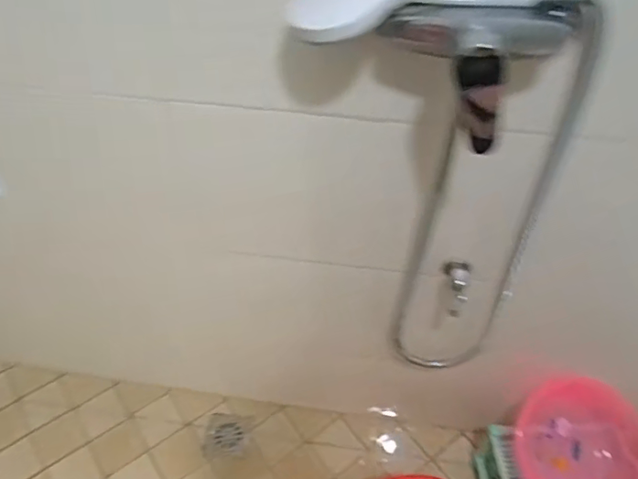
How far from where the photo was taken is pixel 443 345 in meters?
0.950

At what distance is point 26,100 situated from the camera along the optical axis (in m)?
0.891

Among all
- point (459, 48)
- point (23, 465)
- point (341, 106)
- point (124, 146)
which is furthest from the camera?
point (23, 465)

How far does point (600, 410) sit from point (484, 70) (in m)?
0.875

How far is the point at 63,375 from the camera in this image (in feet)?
4.551

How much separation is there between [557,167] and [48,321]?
1150 mm

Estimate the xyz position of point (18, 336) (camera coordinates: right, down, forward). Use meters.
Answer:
(-0.704, 0.228, 1.252)

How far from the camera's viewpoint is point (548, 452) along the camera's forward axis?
110.4 cm

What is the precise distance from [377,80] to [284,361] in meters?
0.978

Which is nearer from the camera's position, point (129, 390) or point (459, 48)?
point (459, 48)

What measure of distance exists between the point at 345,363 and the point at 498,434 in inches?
18.05

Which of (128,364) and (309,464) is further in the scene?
(128,364)

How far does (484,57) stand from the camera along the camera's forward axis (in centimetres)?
45.8

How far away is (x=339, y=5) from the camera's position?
48.4 centimetres

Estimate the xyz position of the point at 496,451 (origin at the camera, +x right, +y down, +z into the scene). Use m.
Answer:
(0.359, 0.428, 1.079)

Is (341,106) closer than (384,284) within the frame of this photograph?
Yes

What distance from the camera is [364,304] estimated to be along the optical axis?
137.2 cm

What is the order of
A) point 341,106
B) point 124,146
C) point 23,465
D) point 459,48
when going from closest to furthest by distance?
point 459,48, point 341,106, point 124,146, point 23,465

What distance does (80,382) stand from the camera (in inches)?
54.24

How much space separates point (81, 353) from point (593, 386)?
117.7 cm

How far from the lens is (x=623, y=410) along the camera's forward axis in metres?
1.037

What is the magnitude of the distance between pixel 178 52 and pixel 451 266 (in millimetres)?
647

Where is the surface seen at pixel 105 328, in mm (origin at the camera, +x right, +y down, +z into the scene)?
(-534, 222, 1334)
